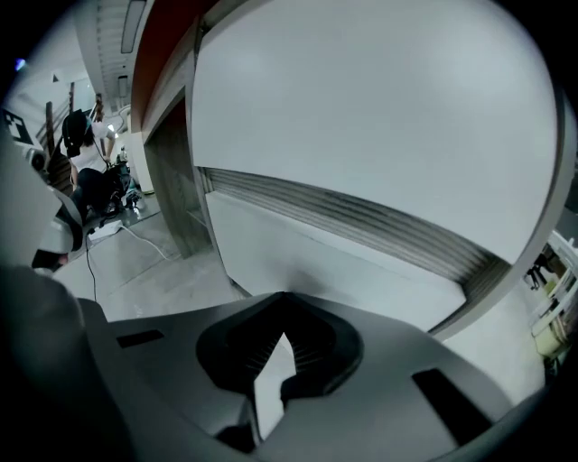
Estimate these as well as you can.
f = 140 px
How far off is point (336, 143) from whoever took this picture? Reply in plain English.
Looking through the camera, point (336, 143) is about 38 mm away.
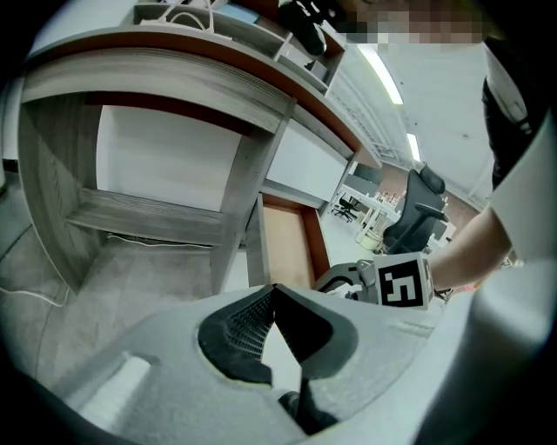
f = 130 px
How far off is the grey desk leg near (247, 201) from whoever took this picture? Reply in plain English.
Looking through the camera, the grey desk leg near (247, 201) is about 263 mm away.
